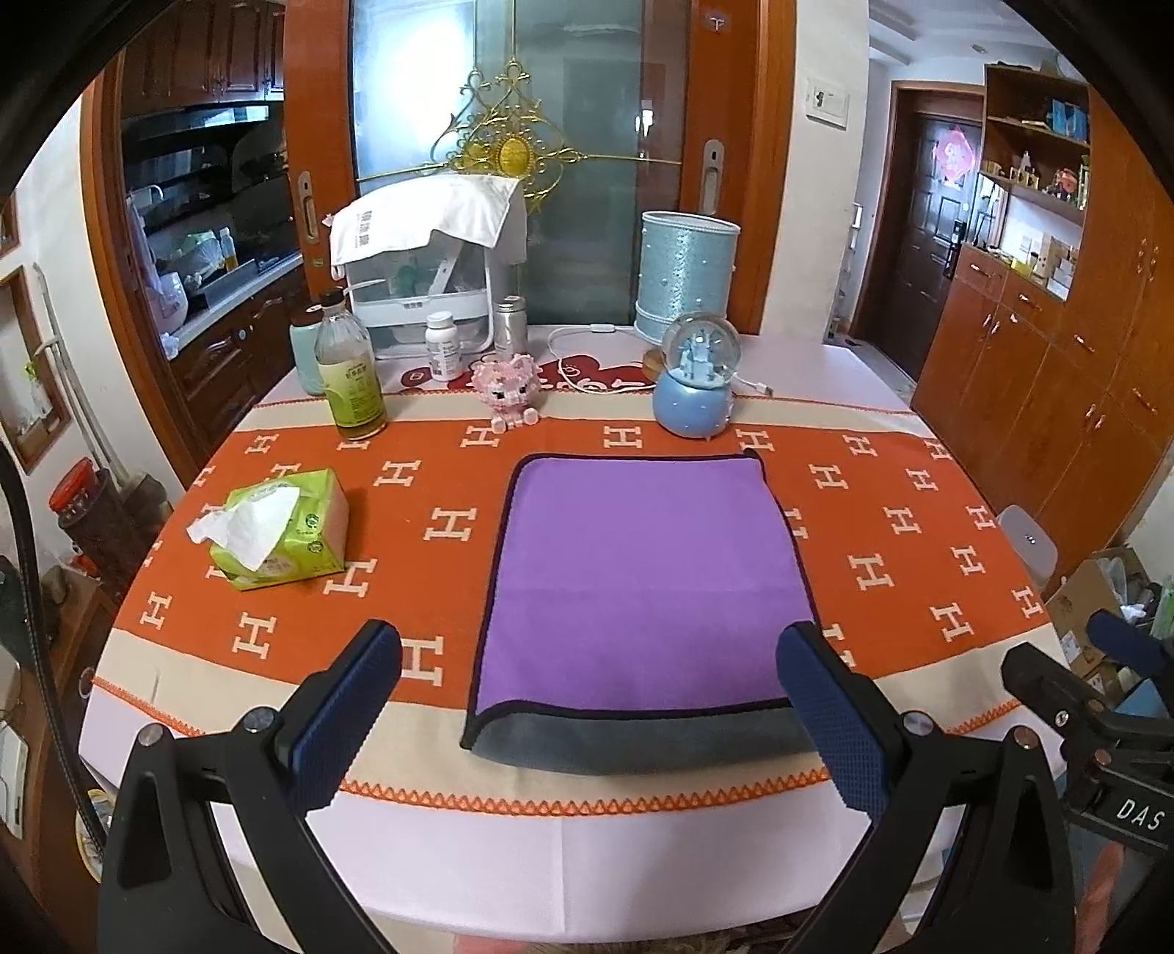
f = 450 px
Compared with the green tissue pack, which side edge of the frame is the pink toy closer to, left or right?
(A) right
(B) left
A
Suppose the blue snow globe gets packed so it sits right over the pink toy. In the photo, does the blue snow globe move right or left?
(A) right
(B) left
B
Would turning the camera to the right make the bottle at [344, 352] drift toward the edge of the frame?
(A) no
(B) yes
B
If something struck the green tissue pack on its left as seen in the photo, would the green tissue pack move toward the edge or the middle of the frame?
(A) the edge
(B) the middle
B
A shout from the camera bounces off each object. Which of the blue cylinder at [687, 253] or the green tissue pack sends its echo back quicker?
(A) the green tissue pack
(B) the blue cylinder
A
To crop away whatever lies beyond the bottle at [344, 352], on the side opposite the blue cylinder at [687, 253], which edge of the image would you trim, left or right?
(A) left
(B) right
A
